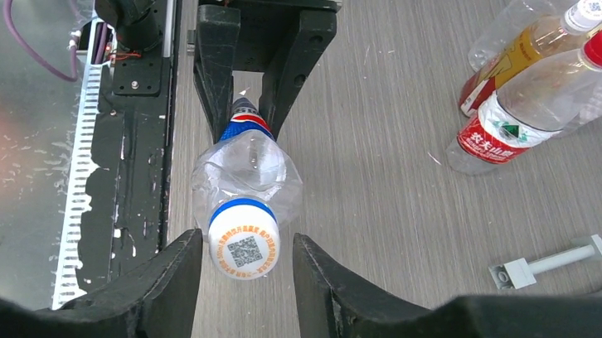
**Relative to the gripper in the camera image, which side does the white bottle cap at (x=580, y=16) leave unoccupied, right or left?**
left

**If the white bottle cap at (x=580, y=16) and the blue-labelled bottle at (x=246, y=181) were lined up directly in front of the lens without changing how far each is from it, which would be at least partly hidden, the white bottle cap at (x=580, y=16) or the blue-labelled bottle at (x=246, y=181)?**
the white bottle cap

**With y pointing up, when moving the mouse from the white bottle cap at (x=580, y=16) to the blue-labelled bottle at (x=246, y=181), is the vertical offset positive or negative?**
negative

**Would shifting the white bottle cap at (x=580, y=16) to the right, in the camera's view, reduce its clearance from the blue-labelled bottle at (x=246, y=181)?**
no

